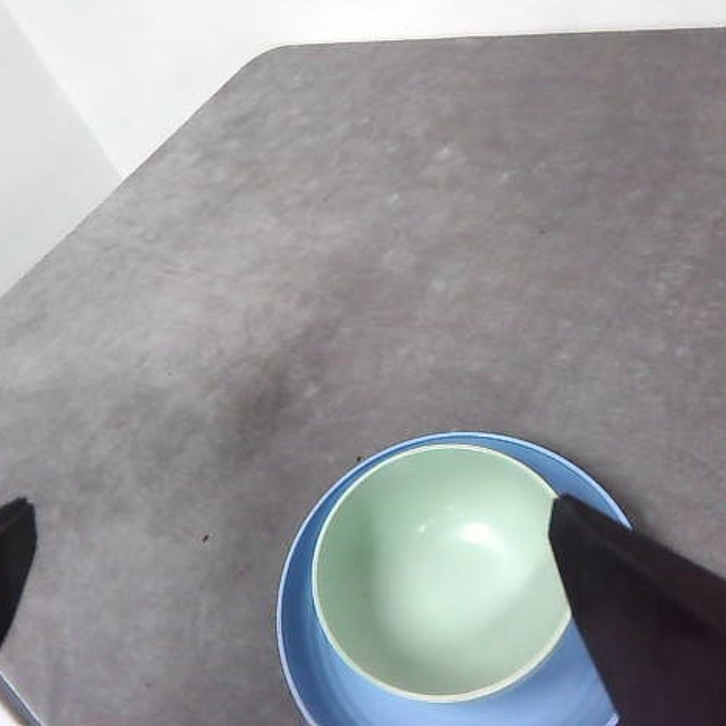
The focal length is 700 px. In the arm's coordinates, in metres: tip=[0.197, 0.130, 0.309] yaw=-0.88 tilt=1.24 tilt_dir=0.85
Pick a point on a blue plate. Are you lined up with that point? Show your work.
Blue plate: pixel (561, 694)
Going straight down, the gripper lands: below the image
Offset right in the image ≈ 0.017 m
Offset up in the image ≈ 0.074 m
Image right, in the arm's axes = (cos(yaw), sin(yaw)) = (cos(-0.88), sin(-0.88)) = (0.637, -0.771)
Image up, in the arm's axes = (-sin(yaw), cos(yaw)) = (0.771, 0.637)
Move = offset right × image right + offset up × image up = 0.017 × (0.637, -0.771) + 0.074 × (0.771, 0.637) = (0.068, 0.034) m
Target = tip + move = (0.197, 0.130) + (0.068, 0.034) = (0.265, 0.164) m
Length of the move = √(0.068² + 0.034²) = 0.076 m
Lined up (within 0.02 m)? 0.076 ≥ 0.02, so no
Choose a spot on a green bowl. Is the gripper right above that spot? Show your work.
Green bowl: pixel (440, 600)
Going straight down, the gripper lands: below the image
Offset right in the image ≈ -0.033 m
Offset up in the image ≈ 0.128 m
Image right, in the arm's axes = (cos(yaw), sin(yaw)) = (cos(-0.88), sin(-0.88)) = (0.637, -0.771)
Image up, in the arm's axes = (-sin(yaw), cos(yaw)) = (0.771, 0.637)
Move = offset right × image right + offset up × image up = -0.033 × (0.637, -0.771) + 0.128 × (0.771, 0.637) = (0.078, 0.107) m
Target = tip + move = (0.197, 0.130) + (0.078, 0.107) = (0.275, 0.237) m
Length of the move = √(0.078² + 0.107²) = 0.132 m
Lined up (within 0.02 m)? 0.132 ≥ 0.02, so no
